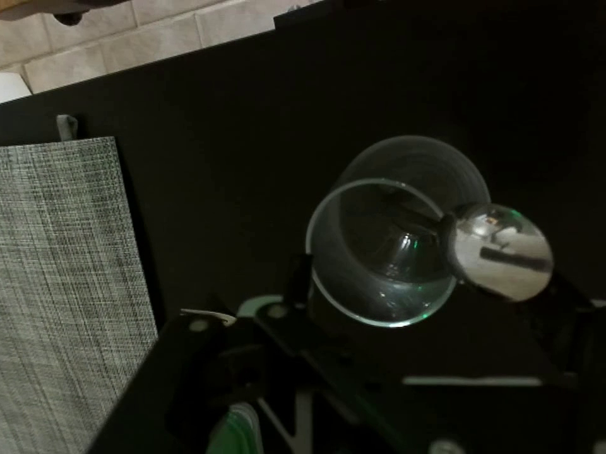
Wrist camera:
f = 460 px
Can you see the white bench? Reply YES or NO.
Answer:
NO
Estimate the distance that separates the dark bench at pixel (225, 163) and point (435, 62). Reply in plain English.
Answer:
distance from the dark bench at pixel (225, 163) to point (435, 62) is roughly 16.5 cm
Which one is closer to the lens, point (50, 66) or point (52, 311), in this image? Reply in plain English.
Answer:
Of point (50, 66) and point (52, 311), the lower depth value goes to point (52, 311).
